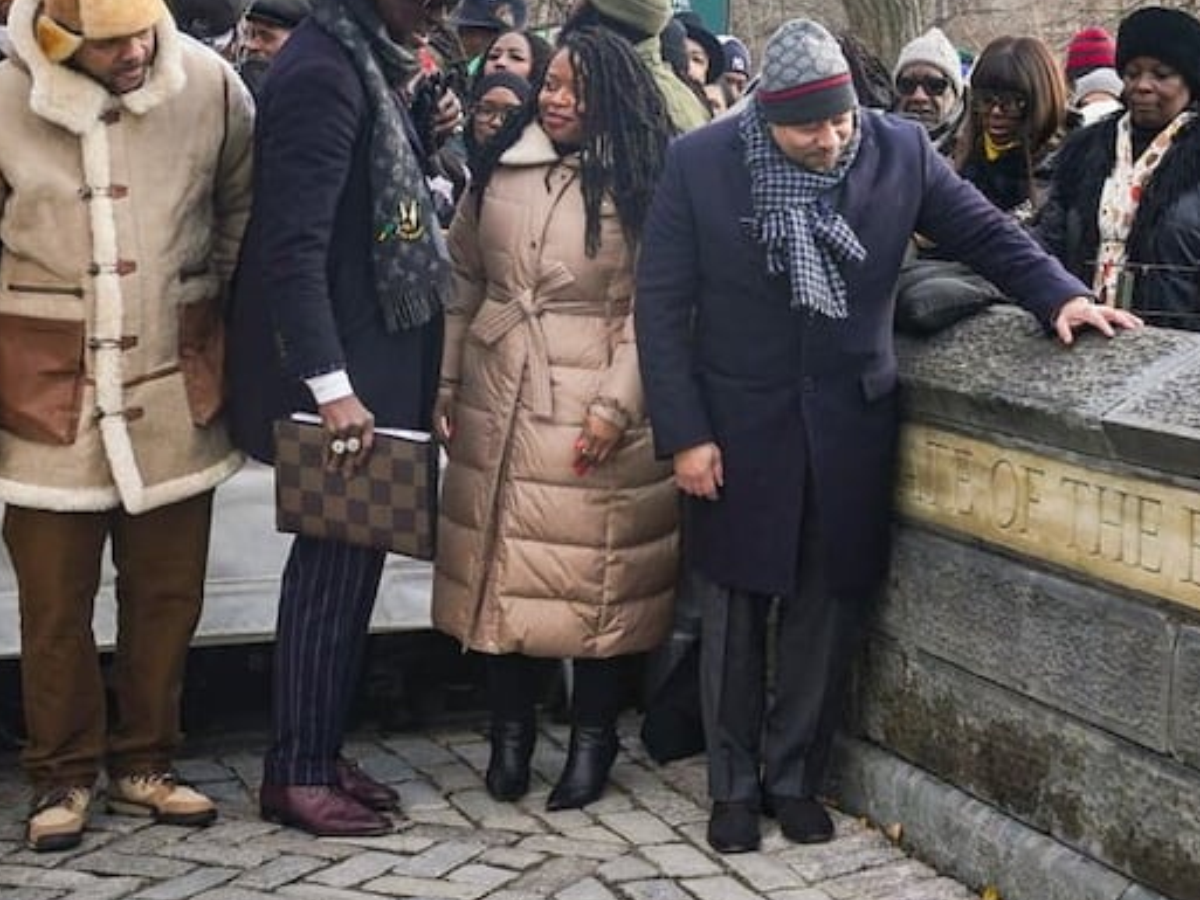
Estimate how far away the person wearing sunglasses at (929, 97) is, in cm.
674.6
